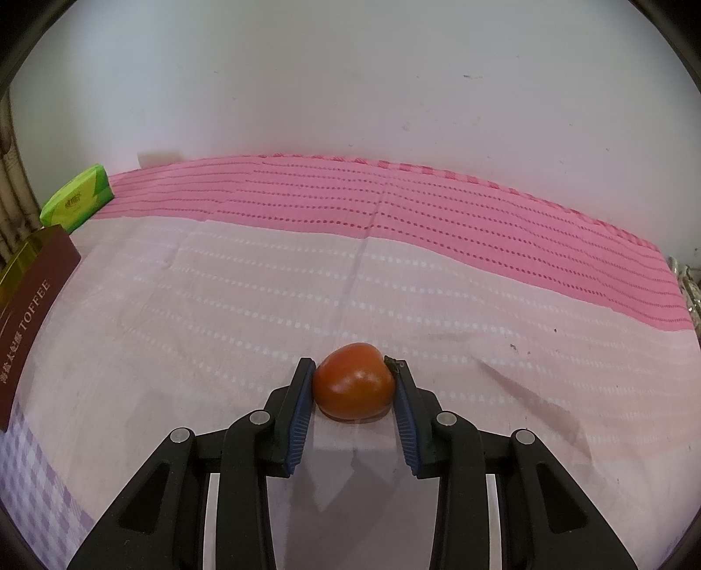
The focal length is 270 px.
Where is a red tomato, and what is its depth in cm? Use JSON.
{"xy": [352, 381], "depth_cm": 10.2}
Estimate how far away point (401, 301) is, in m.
0.156
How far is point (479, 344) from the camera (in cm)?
13.8
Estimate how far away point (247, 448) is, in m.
0.063
